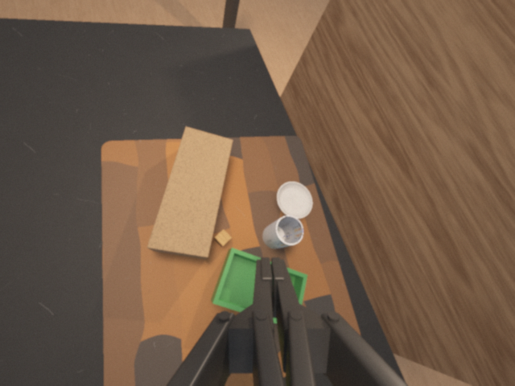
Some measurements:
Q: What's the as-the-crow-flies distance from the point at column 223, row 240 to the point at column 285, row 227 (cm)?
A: About 12.8 cm
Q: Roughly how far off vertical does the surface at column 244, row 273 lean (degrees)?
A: About 90°
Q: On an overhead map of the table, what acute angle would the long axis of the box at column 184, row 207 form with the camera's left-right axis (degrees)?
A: About 82°
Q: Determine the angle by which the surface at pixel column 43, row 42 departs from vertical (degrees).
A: About 90°
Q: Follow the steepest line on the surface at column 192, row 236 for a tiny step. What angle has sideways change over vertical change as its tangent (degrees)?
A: About 90°
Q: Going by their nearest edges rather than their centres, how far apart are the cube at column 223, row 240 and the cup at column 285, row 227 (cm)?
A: About 6.7 cm
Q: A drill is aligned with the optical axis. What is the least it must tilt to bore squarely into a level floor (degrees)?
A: About 26°
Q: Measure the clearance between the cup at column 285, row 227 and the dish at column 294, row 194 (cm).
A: About 2.5 cm
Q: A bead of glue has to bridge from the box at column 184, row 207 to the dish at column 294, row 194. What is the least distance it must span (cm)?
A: About 12.0 cm
